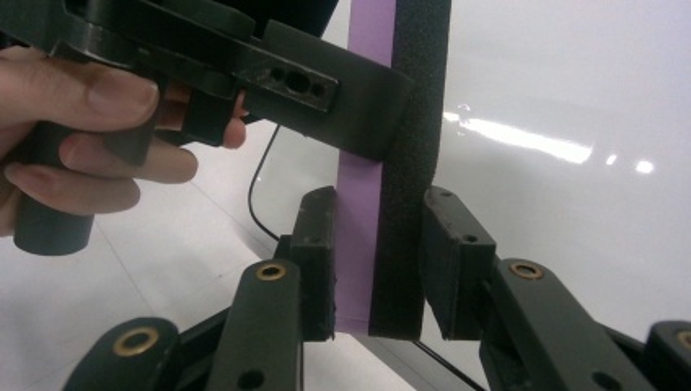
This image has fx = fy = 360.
From where the picture was taken, the point at (x=132, y=77) is about 0.107m away.
Between the point at (x=62, y=294) and the point at (x=140, y=131), the one that lies farther from the camera is the point at (x=62, y=294).
Given the point at (x=398, y=158) and the point at (x=538, y=297), the farther one from the lens is the point at (x=398, y=158).
From the viewpoint of this photo, the point at (x=641, y=202) is 0.147m away.
Seen from the camera, the point at (x=489, y=271) lies at a depth of 0.073m.
